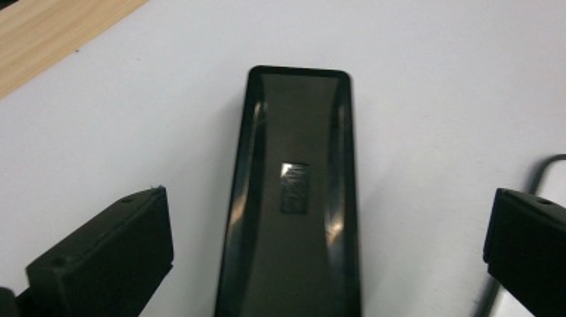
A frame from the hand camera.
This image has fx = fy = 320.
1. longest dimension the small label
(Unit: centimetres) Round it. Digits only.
2
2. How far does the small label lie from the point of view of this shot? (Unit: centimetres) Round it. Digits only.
13
